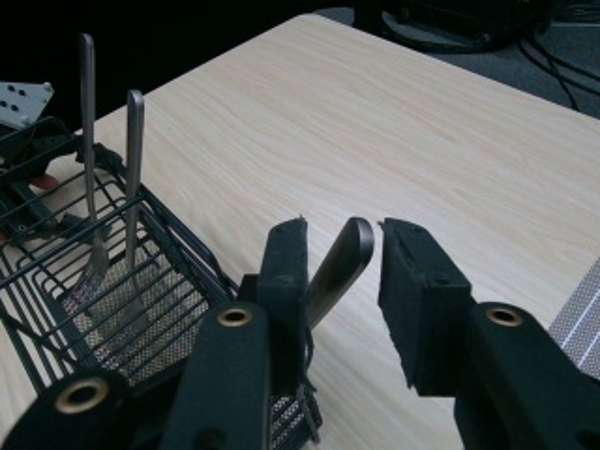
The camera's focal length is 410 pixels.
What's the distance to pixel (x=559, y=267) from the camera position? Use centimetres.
Around 29.8 centimetres.
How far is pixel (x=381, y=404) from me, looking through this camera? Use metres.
Around 0.254 metres.
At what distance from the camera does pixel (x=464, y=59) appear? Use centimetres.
I'd estimate 155.2 centimetres.
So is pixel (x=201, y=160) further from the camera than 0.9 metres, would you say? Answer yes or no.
no
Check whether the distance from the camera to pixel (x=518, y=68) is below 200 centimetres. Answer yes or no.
yes
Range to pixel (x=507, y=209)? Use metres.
About 0.337 metres from the camera.
